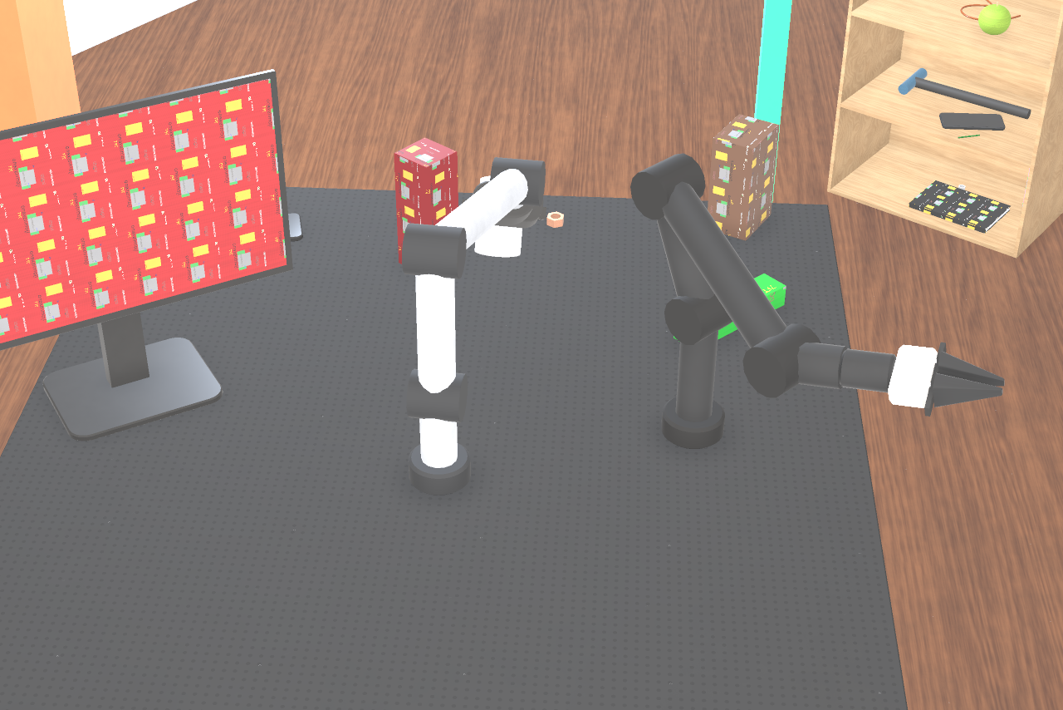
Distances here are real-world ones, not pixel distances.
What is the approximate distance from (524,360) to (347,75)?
8.345 feet

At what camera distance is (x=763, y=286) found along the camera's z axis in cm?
263.4

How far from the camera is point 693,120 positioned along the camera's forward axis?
4.690 m

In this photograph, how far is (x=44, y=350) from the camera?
381.0 cm

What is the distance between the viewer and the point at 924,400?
196.7 cm

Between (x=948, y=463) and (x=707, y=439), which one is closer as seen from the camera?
(x=707, y=439)

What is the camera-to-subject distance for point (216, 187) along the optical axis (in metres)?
2.363

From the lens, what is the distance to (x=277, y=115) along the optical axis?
92.64 inches

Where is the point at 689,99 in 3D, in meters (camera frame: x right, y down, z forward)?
(0.432, -0.698, 4.793)

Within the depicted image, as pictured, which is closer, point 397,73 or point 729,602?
point 729,602

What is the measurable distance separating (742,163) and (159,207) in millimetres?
922

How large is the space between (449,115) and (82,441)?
8.140ft

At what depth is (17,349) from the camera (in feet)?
12.508

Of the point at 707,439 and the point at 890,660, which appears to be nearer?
the point at 890,660

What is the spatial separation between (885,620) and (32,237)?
46.42 inches

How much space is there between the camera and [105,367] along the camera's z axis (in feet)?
8.083

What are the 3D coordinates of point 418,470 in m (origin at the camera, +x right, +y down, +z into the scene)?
(-0.147, 0.149, 2.277)
